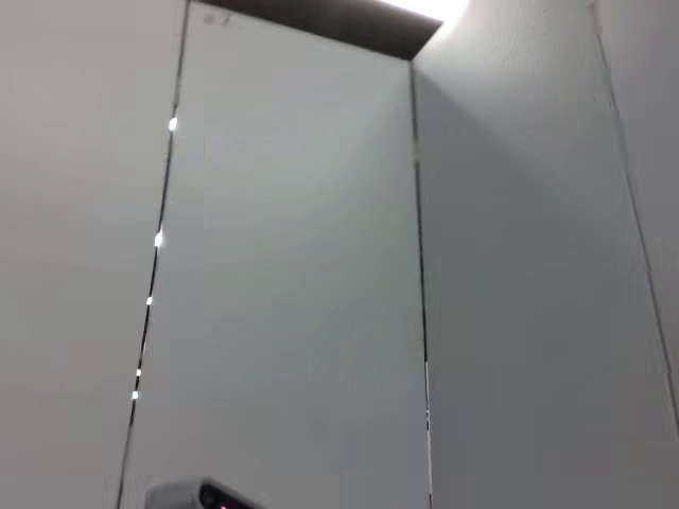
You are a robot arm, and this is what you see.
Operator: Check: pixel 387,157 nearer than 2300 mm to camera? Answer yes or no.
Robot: Yes.
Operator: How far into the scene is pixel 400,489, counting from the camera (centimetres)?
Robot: 92.0 cm.
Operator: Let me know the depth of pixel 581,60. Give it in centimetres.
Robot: 78.1 cm.
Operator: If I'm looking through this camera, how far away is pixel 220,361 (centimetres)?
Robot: 88.0 cm.
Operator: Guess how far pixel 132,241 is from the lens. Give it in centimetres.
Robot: 87.6 cm.
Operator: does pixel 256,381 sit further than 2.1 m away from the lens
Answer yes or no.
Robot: No.
